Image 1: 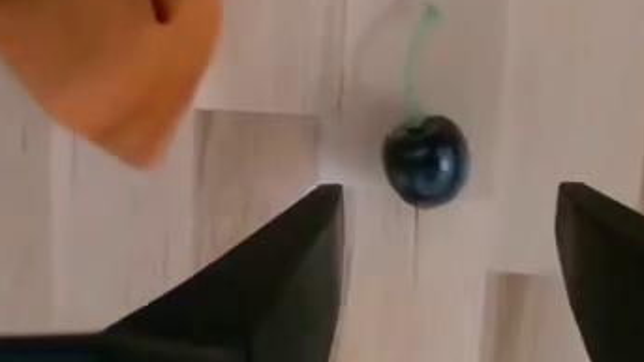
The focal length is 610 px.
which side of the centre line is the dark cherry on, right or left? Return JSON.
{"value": "right"}
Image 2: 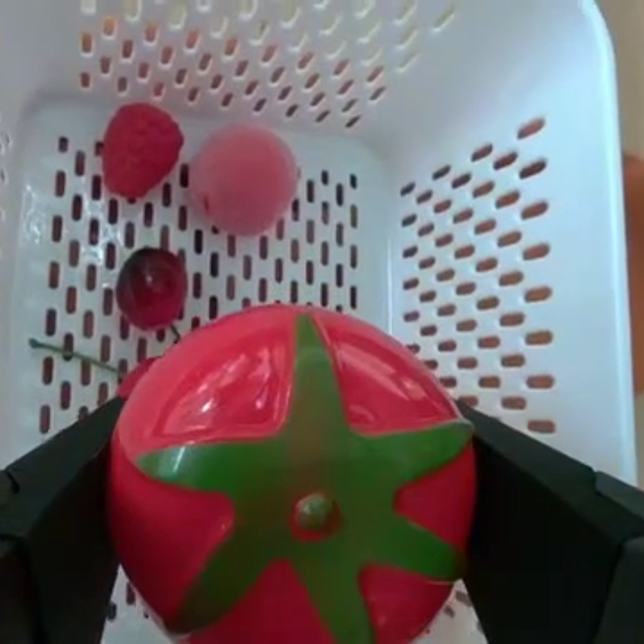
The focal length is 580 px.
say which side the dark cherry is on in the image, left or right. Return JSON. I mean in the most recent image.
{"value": "left"}
